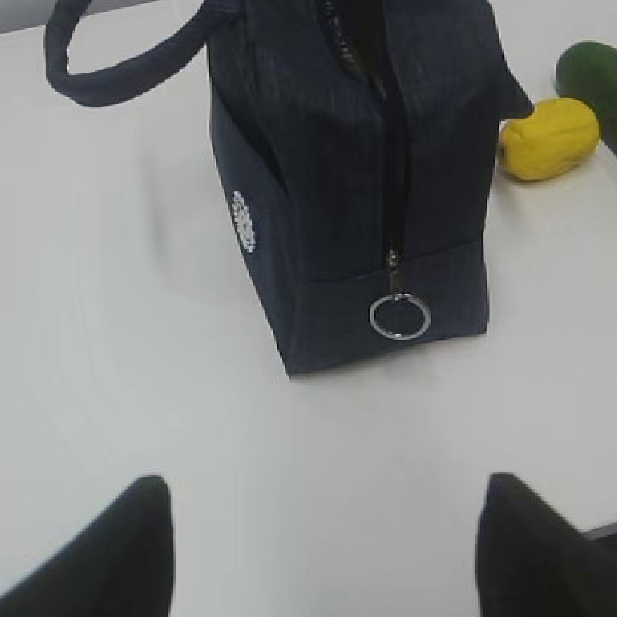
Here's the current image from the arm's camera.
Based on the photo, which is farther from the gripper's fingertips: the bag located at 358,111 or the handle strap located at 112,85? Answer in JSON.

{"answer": "handle strap"}

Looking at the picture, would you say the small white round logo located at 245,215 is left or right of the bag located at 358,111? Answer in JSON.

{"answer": "left"}

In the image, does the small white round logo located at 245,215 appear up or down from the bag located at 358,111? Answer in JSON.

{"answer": "down"}

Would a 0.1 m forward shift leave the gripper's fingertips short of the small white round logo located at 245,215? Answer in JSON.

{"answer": true}

